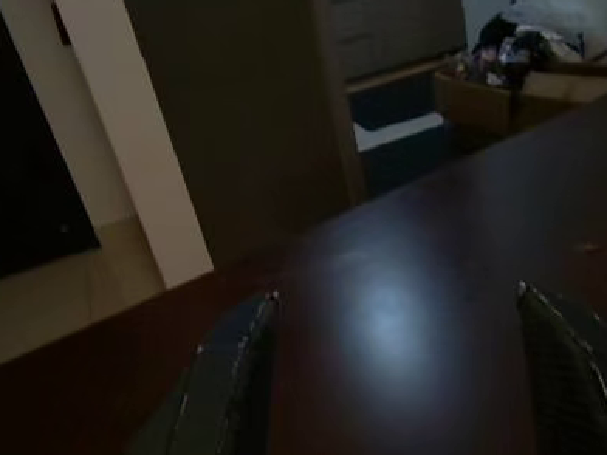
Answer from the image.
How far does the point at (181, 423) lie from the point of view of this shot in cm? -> approx. 7.7 centimetres
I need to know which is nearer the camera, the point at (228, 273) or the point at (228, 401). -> the point at (228, 401)
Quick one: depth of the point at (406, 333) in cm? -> approx. 46.2 centimetres
